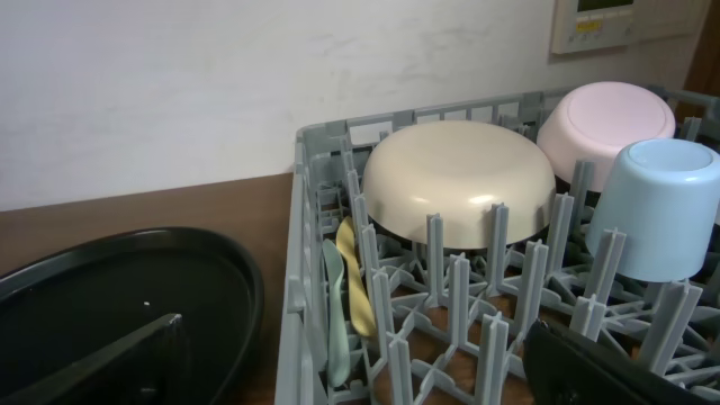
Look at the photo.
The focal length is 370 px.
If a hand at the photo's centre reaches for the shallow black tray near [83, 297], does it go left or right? Left.
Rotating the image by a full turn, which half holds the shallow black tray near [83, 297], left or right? Left.
